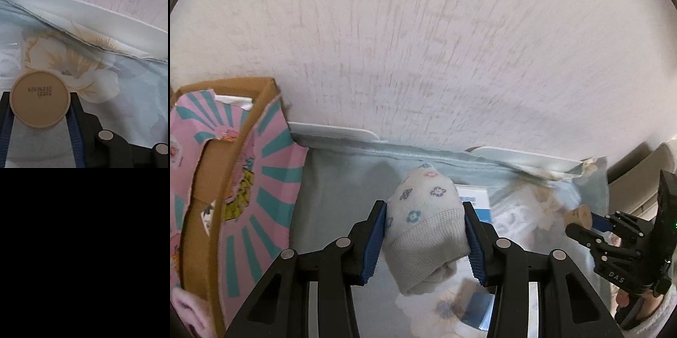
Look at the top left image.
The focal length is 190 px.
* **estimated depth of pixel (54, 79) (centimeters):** 10.6
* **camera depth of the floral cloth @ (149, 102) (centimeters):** 21.7
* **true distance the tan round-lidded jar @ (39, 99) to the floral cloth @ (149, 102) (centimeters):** 15.4
